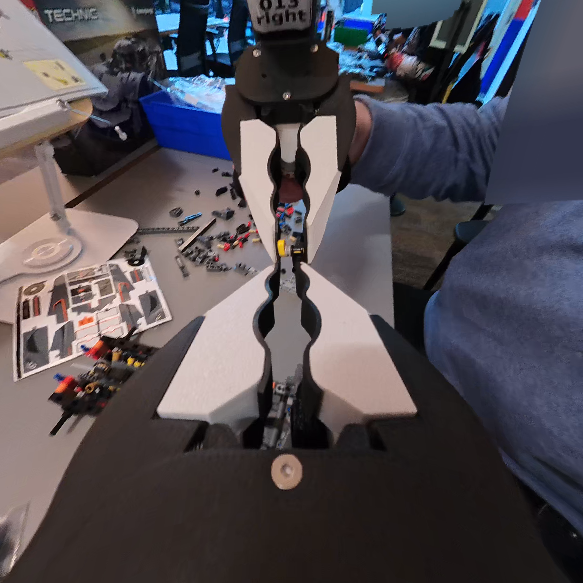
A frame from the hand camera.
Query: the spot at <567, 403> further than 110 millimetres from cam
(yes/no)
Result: yes
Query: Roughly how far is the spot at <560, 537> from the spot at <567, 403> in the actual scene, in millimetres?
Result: ~167 millimetres
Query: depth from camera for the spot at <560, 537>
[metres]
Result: Estimated at 0.269 metres.
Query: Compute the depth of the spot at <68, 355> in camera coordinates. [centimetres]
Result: 28.6 centimetres from the camera.
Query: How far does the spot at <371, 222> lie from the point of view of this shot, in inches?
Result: Close to 20.0 inches.
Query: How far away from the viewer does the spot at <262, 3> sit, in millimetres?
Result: Estimated at 156 millimetres.
